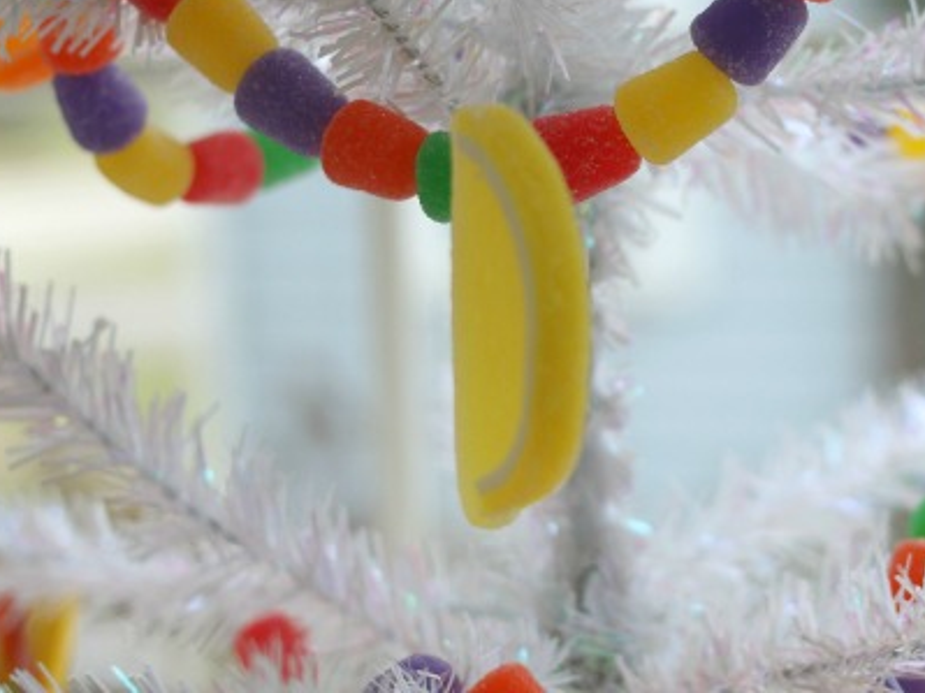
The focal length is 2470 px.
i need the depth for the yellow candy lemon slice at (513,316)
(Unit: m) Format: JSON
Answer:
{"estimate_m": 0.288}
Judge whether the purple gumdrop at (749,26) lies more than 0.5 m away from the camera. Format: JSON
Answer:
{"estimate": false}
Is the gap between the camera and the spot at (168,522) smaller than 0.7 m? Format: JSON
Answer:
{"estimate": true}
